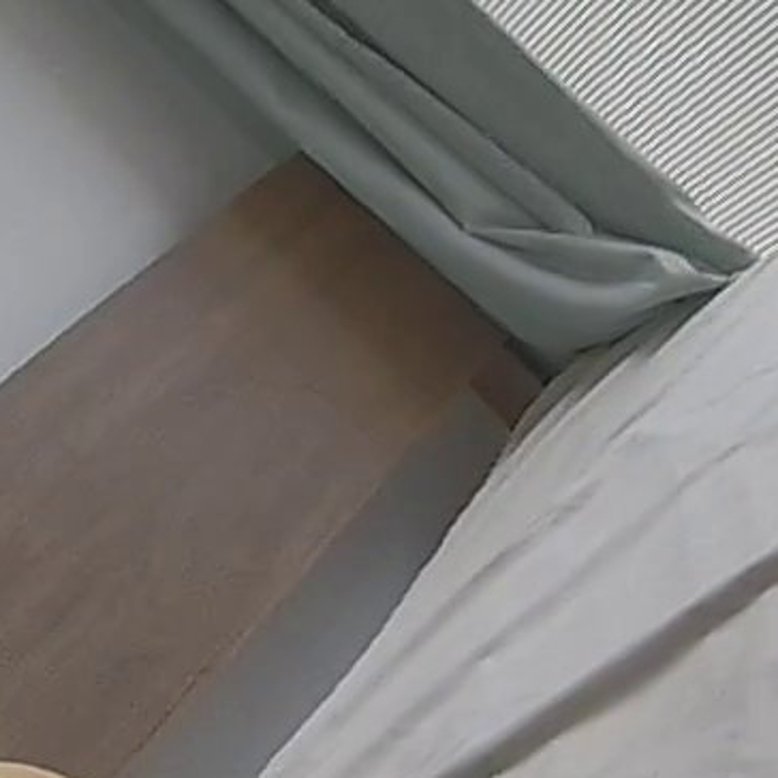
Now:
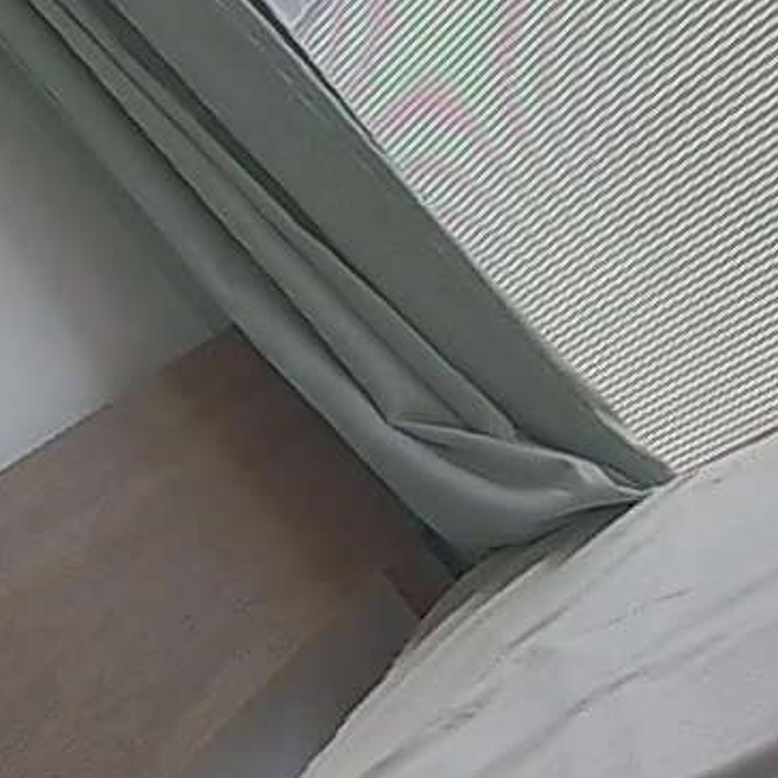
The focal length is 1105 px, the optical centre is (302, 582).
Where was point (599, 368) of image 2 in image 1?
[675, 160]
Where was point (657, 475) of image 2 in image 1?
[741, 259]
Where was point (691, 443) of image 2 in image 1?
[773, 226]
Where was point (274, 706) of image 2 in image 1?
[376, 525]
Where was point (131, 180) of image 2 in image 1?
[178, 16]
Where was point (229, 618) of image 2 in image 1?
[324, 441]
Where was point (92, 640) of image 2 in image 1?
[191, 474]
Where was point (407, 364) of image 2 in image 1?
[477, 170]
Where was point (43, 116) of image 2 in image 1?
out of view
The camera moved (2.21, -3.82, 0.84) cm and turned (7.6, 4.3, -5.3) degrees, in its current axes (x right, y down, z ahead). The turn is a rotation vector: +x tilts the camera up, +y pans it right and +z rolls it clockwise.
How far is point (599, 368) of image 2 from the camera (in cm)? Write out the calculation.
Same point in image 1: (675, 160)
Lens distortion: too large to triangulate
Estimated depth ≈ 132.0 cm
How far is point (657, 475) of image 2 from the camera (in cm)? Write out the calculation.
Same point in image 1: (741, 259)
Lens distortion: too large to triangulate
Estimated depth ≈ 130.2 cm
